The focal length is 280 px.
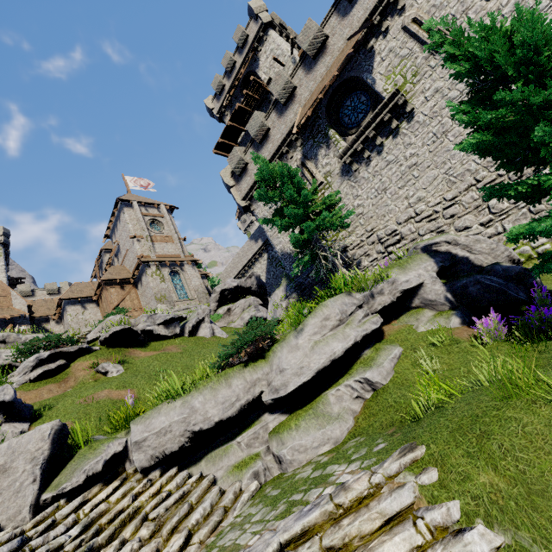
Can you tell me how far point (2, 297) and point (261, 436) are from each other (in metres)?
30.7

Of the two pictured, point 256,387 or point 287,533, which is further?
point 256,387

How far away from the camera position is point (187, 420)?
6.42 m

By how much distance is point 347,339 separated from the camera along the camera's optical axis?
22.6ft

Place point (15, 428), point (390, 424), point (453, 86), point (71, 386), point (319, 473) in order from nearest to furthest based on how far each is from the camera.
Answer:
point (319, 473) < point (390, 424) < point (15, 428) < point (71, 386) < point (453, 86)

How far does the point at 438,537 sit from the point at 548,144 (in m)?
6.49

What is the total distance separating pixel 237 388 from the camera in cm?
682

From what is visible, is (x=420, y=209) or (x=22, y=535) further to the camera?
(x=420, y=209)

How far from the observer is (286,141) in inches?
738

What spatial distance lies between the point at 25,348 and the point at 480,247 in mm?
19225

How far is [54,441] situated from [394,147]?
17.4m

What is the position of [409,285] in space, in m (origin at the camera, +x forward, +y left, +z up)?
(8.25, -3.98, -0.30)

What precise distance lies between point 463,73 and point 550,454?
23.2ft

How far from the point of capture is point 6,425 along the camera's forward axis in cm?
829

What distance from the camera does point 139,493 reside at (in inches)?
231

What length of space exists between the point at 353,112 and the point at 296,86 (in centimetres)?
420

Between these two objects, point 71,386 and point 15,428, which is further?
point 71,386

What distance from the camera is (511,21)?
208 inches

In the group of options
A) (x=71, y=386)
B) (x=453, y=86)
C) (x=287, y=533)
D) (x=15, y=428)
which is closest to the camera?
(x=287, y=533)

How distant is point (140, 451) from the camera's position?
20.7 feet

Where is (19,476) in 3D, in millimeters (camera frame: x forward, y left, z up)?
(5848, 5436, -4249)

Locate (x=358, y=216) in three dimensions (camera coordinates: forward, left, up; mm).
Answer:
(15930, -4754, 3410)

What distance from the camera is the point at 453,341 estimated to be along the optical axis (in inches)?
259
